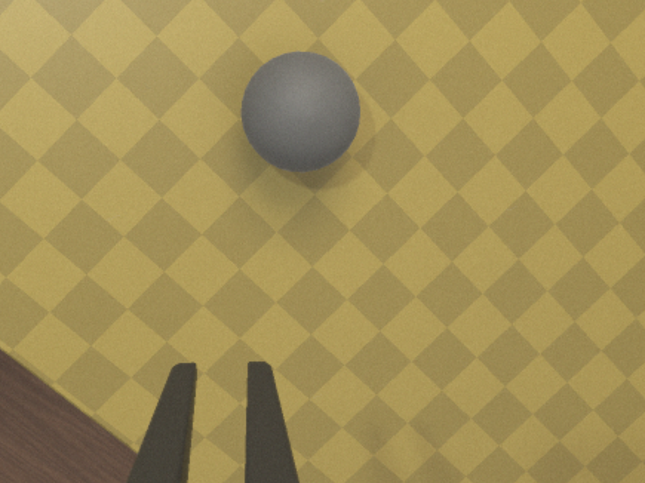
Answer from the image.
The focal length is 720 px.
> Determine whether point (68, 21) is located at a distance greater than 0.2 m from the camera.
yes
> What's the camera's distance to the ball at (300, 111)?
0.315 m
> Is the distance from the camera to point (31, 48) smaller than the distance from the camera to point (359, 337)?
yes
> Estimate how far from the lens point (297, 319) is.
0.402 m
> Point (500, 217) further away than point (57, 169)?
yes
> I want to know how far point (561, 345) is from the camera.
0.442 m
